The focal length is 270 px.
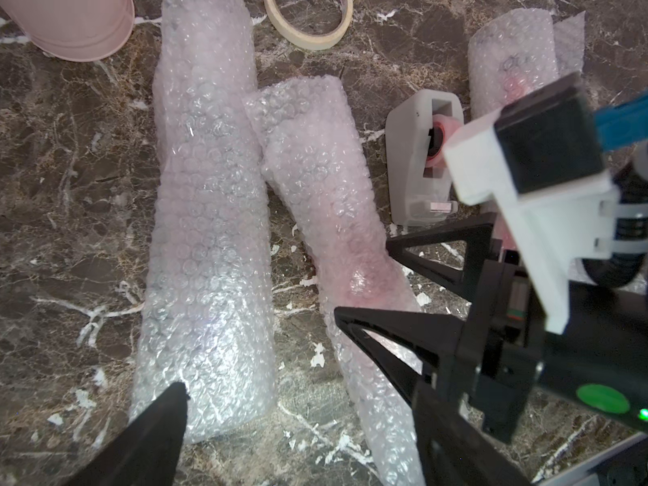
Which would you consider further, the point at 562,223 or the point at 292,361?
the point at 292,361

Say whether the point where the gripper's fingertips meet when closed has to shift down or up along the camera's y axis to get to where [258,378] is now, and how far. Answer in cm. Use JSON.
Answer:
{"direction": "down", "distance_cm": 4.6}

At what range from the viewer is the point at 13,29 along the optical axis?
197mm

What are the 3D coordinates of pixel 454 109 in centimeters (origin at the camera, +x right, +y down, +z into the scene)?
(12.4, -12.0, 27.4)

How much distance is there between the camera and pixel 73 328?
200 mm

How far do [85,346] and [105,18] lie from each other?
9.57 inches

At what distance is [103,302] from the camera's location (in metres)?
0.21

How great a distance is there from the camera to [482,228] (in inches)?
7.64

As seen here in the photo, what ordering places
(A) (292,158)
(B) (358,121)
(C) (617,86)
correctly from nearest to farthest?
(A) (292,158) < (B) (358,121) < (C) (617,86)

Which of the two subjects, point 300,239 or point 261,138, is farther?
point 300,239

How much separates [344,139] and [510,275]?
14.0cm

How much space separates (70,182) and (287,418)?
268 millimetres

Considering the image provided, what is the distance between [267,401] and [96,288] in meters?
0.16

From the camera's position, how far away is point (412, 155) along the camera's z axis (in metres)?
0.27

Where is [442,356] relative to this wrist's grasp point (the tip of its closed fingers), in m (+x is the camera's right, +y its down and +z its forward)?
(0.059, -0.005, 0.026)

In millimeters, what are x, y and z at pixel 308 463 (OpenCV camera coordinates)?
(-16, 195, 256)

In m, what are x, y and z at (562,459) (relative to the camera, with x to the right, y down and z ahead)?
(0.286, 0.244, 0.358)

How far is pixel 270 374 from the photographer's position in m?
0.21

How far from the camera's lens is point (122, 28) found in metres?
0.21

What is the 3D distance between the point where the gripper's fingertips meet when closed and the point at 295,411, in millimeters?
188

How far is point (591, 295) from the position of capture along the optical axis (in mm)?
140

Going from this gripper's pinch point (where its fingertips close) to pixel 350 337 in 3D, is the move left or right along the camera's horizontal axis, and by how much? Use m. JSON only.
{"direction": "right", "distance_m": 0.026}

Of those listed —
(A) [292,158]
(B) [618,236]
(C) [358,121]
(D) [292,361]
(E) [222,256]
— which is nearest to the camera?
(B) [618,236]

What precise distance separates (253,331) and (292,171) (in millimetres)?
118

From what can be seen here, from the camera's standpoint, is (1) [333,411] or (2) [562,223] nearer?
(2) [562,223]

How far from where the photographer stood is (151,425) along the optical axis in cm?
6.7

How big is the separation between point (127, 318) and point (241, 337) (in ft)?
0.35
